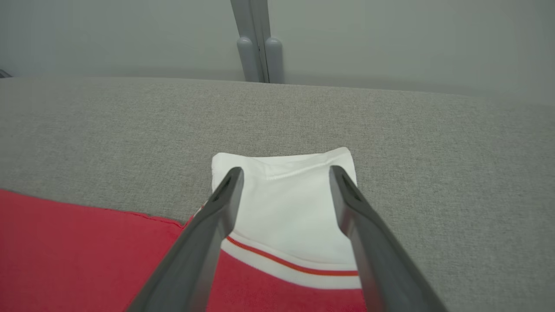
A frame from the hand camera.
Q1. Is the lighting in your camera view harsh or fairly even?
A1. The lighting is fairly even, with no harsh shadows.

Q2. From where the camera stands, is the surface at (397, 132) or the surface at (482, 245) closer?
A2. The surface at (482, 245) sits closer.

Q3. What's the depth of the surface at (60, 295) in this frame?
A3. Close to 6 inches.

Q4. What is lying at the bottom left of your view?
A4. It is a piece of red fabric.

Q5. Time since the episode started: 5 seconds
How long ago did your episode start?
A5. Your question's episode started 5 seconds ago.

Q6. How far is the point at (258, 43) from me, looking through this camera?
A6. Around 19 inches.

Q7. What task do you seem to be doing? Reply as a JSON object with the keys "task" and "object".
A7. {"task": "handling or folding fabric", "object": "red and white cloth item"}

